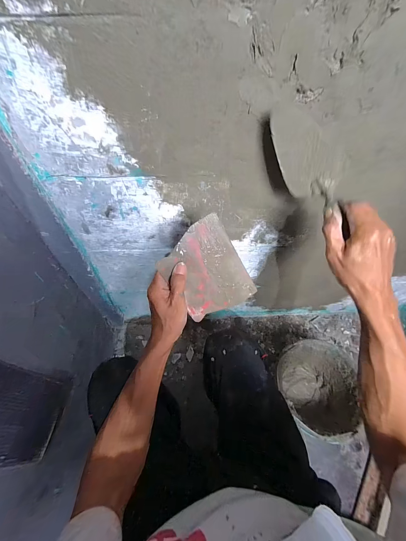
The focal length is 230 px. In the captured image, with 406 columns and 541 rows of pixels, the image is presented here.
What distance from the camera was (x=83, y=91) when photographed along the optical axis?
31.3cm

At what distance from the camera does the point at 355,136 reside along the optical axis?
381mm

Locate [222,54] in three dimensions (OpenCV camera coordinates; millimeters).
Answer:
(24, -271, 291)

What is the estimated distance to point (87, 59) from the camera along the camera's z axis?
0.29m

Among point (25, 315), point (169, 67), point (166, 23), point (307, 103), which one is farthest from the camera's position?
point (25, 315)

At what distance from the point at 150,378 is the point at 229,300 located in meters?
0.19

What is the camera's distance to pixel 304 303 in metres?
0.90

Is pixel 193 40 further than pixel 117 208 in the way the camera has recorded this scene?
No

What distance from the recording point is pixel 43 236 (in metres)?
0.50

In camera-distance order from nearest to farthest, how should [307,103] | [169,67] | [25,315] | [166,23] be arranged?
[166,23] < [169,67] < [307,103] < [25,315]

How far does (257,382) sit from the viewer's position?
0.49 m

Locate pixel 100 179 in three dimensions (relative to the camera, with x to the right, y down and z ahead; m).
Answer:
(-0.186, -0.166, 0.421)

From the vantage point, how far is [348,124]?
366mm

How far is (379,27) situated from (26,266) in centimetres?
64.4

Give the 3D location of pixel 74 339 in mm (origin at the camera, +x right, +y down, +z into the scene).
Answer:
(-331, 177, 596)

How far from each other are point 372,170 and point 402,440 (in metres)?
0.44

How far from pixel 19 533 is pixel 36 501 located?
0.147 feet

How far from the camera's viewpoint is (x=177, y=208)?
0.49 metres

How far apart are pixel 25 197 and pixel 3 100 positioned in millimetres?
155

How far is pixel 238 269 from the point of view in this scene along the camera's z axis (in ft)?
1.38

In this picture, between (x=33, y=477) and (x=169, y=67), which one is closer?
(x=169, y=67)

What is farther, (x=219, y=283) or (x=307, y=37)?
(x=219, y=283)

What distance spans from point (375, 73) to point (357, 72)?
0.03m
